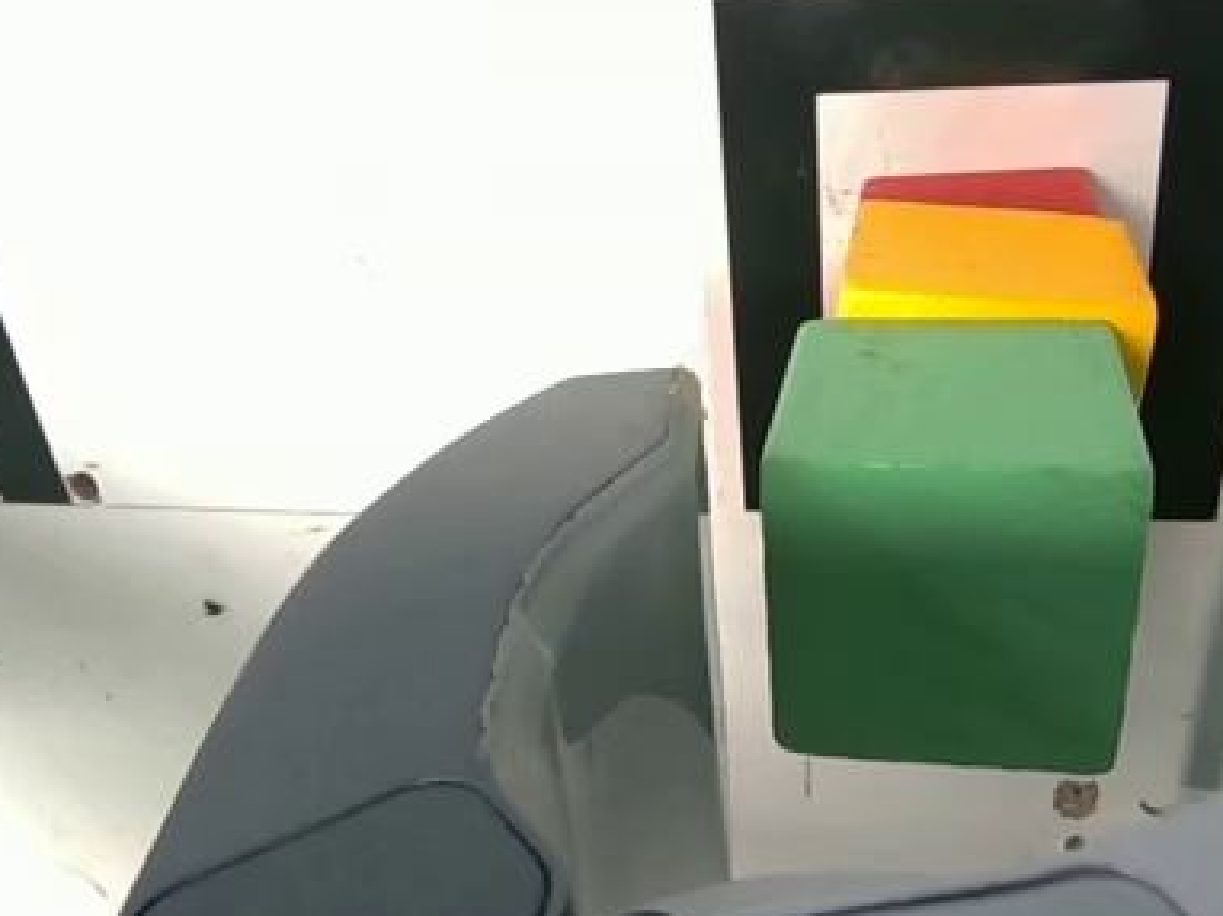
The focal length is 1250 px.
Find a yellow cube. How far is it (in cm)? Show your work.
Location: (926, 257)
Edges: (853, 234), (1152, 315)
Span in the image = √((1152 - 853)² + (315 - 234)²) = 310 px
Actual span ≈ 4.5 cm
Distance = focal length × actual span / span in the image = 1250 × 4.5 / 310 = 18.1 cm
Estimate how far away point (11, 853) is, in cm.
38.3
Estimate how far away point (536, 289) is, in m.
0.26
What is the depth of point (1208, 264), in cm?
23.0
